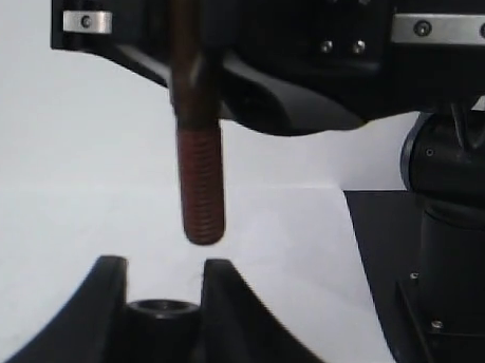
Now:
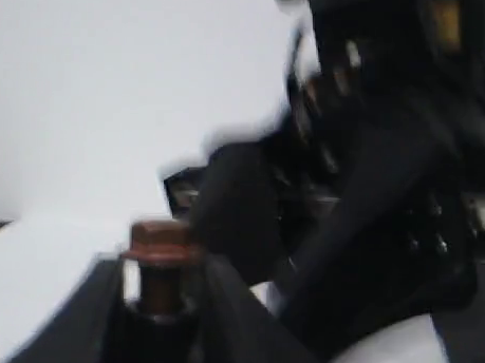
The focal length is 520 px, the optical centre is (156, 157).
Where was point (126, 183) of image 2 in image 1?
[63, 145]
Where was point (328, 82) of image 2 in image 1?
moved
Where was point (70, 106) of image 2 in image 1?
out of view
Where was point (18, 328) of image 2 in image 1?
out of view
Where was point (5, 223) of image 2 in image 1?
out of view
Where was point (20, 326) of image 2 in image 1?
out of view
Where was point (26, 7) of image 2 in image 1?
out of view
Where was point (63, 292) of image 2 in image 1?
[2, 259]
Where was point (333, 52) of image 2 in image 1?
moved
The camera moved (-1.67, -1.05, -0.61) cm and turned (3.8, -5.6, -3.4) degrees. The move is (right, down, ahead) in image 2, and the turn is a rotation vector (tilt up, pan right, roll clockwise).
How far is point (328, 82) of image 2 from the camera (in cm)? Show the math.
Match in image 1: it moved, so can't triangulate
Depth by eye ≈ 19.8 cm
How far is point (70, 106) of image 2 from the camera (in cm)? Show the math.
Match in image 1: out of view, so can't triangulate
Depth by eye ≈ 77.8 cm
